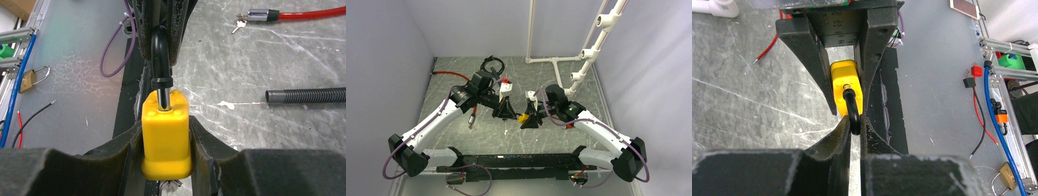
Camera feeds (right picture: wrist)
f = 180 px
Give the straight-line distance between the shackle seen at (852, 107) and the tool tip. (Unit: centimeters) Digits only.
1.4
